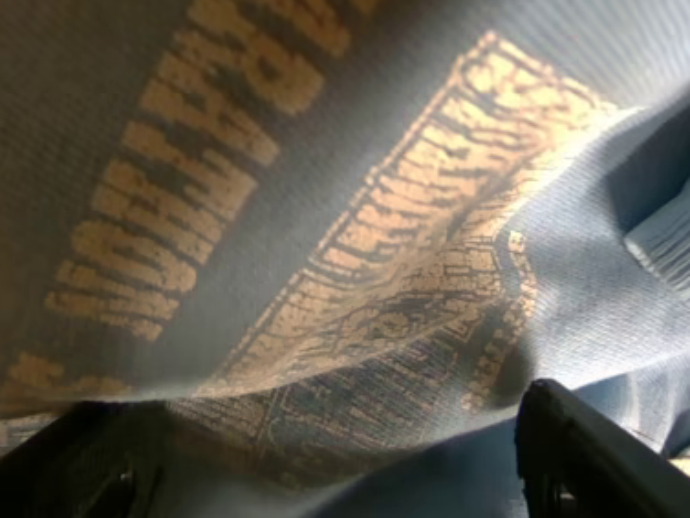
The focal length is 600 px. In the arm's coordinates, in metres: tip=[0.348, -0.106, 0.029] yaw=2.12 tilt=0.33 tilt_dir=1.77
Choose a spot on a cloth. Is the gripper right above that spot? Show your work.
Cloth: at (268, 114)
Spot straight below the gripper: (329, 372)
Gap right in the image ≈ -0.009 m
Gap up in the image ≈ 0.051 m
Image right, in the arm's axes = (cos(yaw), sin(yaw)) = (cos(2.12), sin(2.12)) = (-0.522, 0.853)
Image up, in the arm's axes = (-sin(yaw), cos(yaw)) = (-0.853, -0.522)
Move = gap right × image right + gap up × image up = -0.009 × (-0.522, 0.853) + 0.051 × (-0.853, -0.522) = (-0.039, -0.034) m
New position = tip + move = (0.348, -0.106) + (-0.039, -0.034) = (0.309, -0.140) m
Length of the move = √((-0.039)² + (-0.034)²) = 0.052 m
Lined up (within 0.02 m)? 0.052 ≥ 0.02, so no
